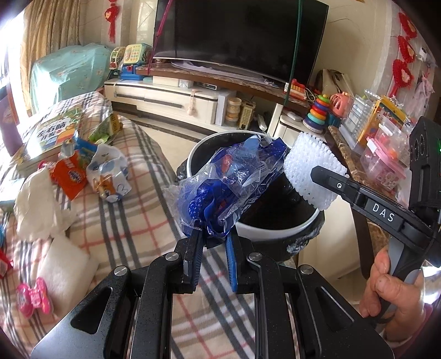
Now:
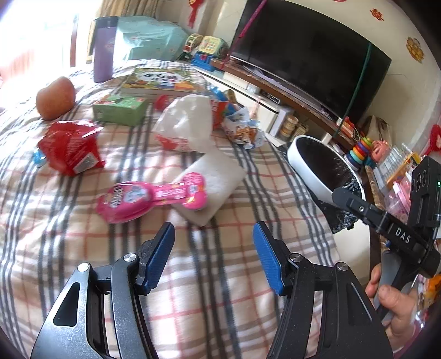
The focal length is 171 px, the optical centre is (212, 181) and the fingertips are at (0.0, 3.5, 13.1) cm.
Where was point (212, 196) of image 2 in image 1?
[60, 298]
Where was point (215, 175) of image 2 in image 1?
[58, 271]
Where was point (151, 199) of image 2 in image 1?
[29, 303]
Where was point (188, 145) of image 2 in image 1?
[41, 237]
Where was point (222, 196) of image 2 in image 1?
[67, 296]
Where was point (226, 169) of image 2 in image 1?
[68, 260]
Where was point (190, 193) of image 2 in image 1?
[42, 299]
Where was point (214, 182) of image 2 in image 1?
[59, 280]
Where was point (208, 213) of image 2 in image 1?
[61, 314]
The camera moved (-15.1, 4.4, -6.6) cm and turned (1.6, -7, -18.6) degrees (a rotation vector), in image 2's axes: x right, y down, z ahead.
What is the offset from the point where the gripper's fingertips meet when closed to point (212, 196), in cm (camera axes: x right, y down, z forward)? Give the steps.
Match in image 1: (60, 298)
Lens distortion: too large to triangulate
Depth ≈ 15.8 cm
Right of the camera = (x − centre x) × depth ÷ focal length = (212 − 212) × 15.8 ÷ 171 = 0.0 cm
Down from the camera = (y − centre y) × depth ÷ focal length = (196 − 181) × 15.8 ÷ 171 = 1.4 cm
From the fingertips = (right, down, depth) − fingertips = (0.0, 1.4, 15.8) − (0.0, 3.5, 13.1) = (0.0, -2.1, 2.7) cm
Between the fingers? no
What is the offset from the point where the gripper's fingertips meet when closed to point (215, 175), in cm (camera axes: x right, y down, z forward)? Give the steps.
Match in image 1: (58, 271)
Lens distortion: too large to triangulate
Depth ≈ 17.1 cm
Right of the camera = (x − centre x) × depth ÷ focal length = (215 − 212) × 17.1 ÷ 171 = 0.3 cm
Down from the camera = (y − centre y) × depth ÷ focal length = (175 − 181) × 17.1 ÷ 171 = -0.6 cm
From the fingertips = (right, down, depth) − fingertips = (0.3, -0.6, 17.1) − (0.0, 3.5, 13.1) = (0.3, -4.1, 4.0) cm
Between the fingers? no
